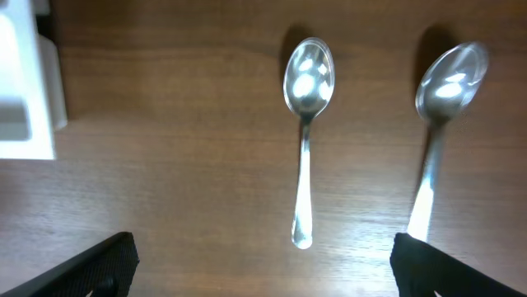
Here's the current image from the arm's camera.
Q1. how about the spoon near (310,70), up or down from the gripper's centerline in the gripper cam?
A1. up

Q2. Check whether the long shiny metal handle near (302,221) sits less than 100 millimetres away from the jaw tips.
A2. Nope

Q3. What's the lateral misalignment of the spoon near (310,70) relative to the jaws in millimetres? Positive means left.
A3. -38

Q4. What's the approach distance from the fingertips to the spoon near (310,70) in millimetres?
A4. 148

